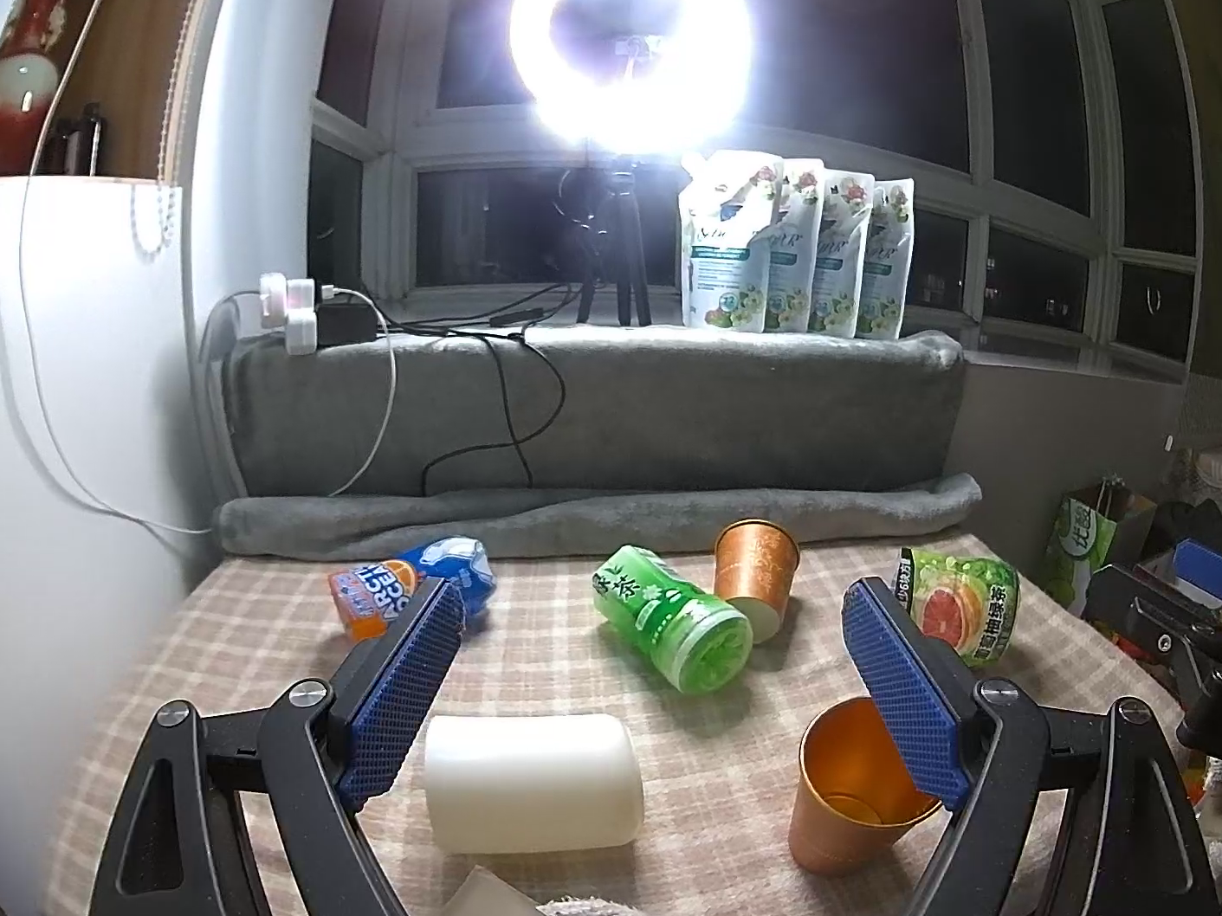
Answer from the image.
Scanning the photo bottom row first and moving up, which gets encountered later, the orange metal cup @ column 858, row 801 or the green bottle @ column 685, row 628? the green bottle
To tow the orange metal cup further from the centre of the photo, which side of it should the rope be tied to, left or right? right
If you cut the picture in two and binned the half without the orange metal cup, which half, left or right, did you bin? left
